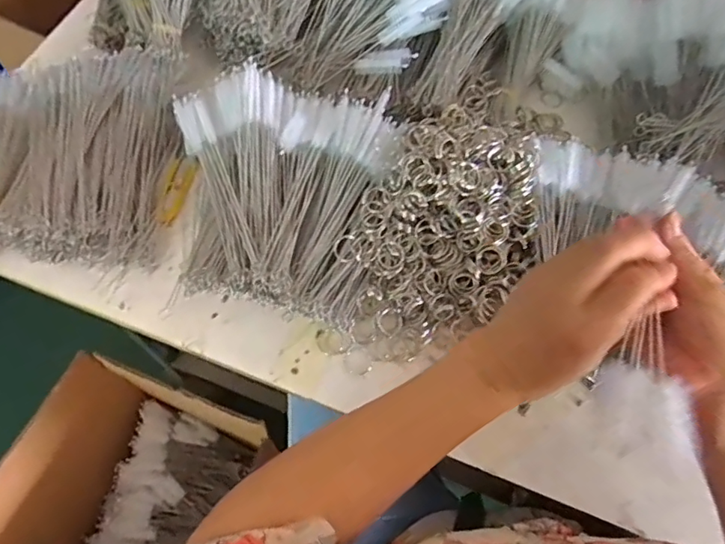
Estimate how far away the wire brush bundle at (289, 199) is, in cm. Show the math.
Edge pixels: (271, 74), (273, 303)
Real size ≈ 22.0 cm
Size in the image = √((273 - 271)² + (303 - 74)²) = 229 px
Focal length ≈ 530 px
Depth = focal length × real size / size in the image = 530 × 22.0 / 229 = 50.9 cm
